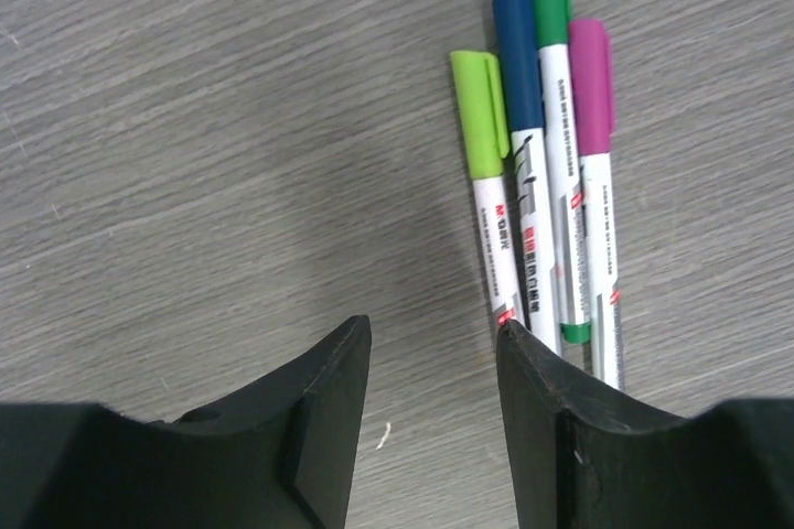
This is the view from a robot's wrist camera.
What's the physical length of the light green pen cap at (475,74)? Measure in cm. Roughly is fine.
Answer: It measures roughly 4 cm.
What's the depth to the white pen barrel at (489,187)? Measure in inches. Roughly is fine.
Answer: That's 6 in.
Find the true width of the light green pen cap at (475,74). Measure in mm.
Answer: 14 mm, roughly.
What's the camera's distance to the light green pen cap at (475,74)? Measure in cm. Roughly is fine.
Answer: About 15 cm.
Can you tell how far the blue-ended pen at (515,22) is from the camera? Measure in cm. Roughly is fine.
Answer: Looks like 15 cm.
